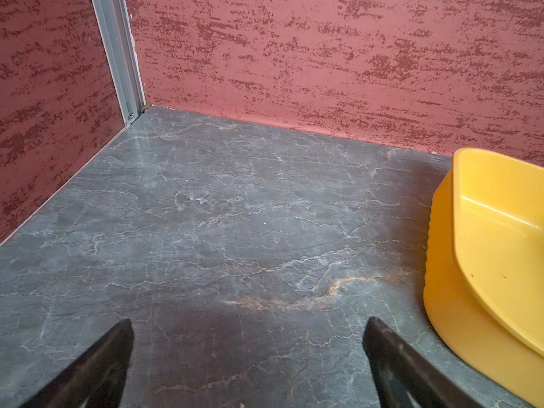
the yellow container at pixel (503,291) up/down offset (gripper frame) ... 0.086 m down.
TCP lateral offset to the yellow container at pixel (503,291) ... 0.245 m right.
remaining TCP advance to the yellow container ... 0.097 m.
